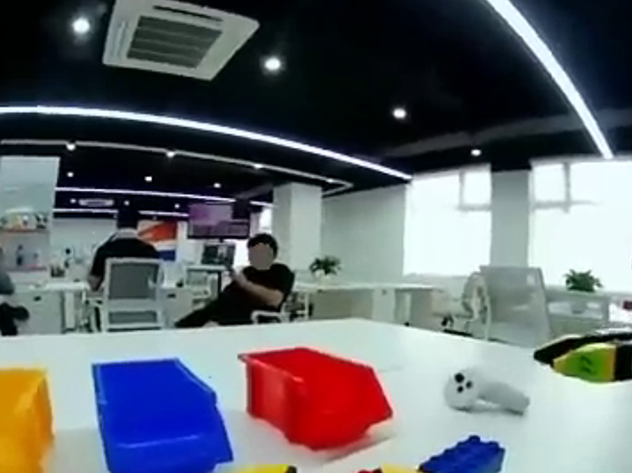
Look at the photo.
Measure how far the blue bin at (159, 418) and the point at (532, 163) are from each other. 5.50 m.
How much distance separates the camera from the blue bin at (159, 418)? 0.38 m.
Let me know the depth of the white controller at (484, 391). 0.47 m.
